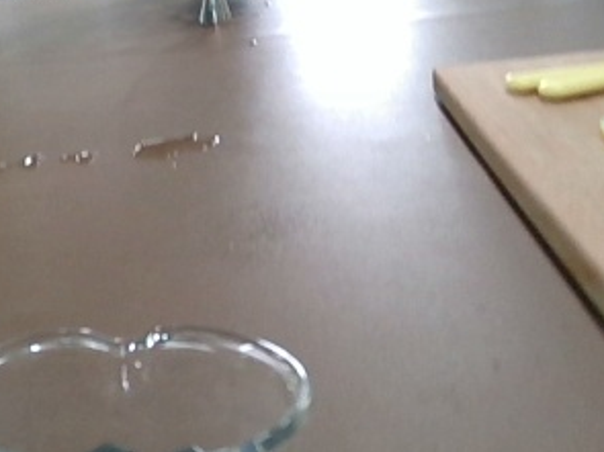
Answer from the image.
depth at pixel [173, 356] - 163 mm
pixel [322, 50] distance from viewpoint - 760 mm
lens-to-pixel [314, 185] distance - 448 mm
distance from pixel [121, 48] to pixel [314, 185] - 519 mm
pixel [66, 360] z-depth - 158 mm
